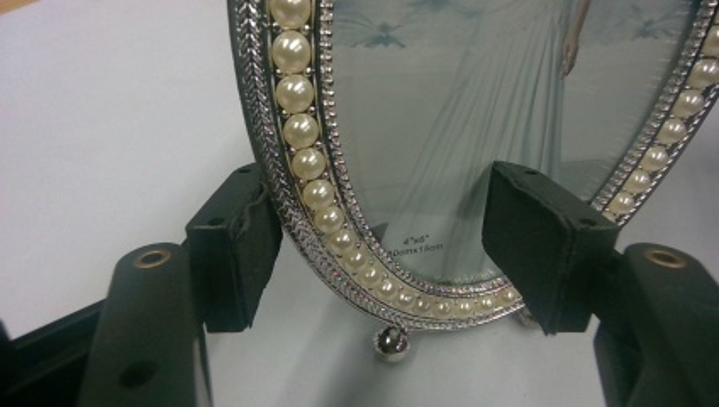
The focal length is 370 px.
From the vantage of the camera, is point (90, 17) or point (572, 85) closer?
point (572, 85)

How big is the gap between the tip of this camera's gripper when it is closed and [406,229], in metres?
0.017

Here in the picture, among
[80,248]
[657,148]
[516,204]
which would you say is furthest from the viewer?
[80,248]

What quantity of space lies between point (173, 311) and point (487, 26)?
0.090 m

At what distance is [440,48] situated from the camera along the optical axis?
3.36 inches

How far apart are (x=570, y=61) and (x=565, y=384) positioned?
0.354 feet

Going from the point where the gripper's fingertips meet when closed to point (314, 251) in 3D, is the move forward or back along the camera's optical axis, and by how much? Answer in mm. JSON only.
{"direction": "back", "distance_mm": 23}

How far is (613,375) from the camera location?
0.065 m

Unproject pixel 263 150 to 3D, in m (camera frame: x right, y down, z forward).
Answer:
(-0.020, -0.011, 0.075)

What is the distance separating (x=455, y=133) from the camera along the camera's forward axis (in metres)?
0.095

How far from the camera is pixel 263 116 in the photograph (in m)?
0.072

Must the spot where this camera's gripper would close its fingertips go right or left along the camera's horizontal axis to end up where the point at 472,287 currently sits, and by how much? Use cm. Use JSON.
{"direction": "right", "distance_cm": 2.9}

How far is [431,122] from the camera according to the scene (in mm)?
91

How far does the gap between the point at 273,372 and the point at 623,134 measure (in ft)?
0.457

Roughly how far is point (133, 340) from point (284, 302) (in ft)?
0.284

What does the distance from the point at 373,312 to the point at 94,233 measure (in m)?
0.122

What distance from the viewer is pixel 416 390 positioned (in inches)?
4.86

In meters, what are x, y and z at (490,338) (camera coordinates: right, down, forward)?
(0.049, 0.050, 0.137)

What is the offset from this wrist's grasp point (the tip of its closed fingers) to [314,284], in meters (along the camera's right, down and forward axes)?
(-0.022, 0.036, 0.036)

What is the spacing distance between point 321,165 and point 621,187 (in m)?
0.112

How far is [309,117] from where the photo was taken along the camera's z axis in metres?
0.075

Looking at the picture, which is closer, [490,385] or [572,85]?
[572,85]

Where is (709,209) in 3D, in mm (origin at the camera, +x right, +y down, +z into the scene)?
(182, 3, 190)

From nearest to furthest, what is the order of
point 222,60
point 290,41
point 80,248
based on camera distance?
point 290,41 → point 80,248 → point 222,60

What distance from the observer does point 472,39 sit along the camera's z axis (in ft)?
0.287

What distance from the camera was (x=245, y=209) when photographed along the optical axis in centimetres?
7.8

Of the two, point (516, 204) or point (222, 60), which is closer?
point (516, 204)
